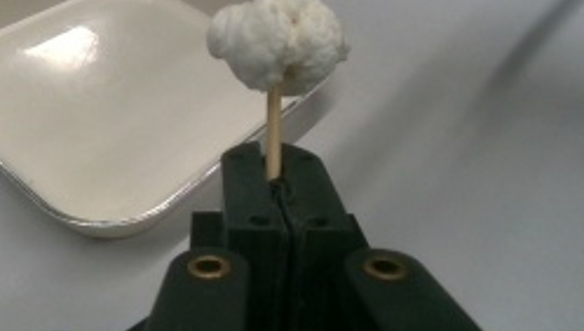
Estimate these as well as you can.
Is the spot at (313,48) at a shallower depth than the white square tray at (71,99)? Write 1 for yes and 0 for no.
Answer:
1
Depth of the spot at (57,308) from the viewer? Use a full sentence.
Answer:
Measured from the camera, the spot at (57,308) is 15.1 cm away.
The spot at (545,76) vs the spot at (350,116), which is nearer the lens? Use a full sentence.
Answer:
Checking the spot at (545,76) against the spot at (350,116), the one with less depth is the spot at (350,116).
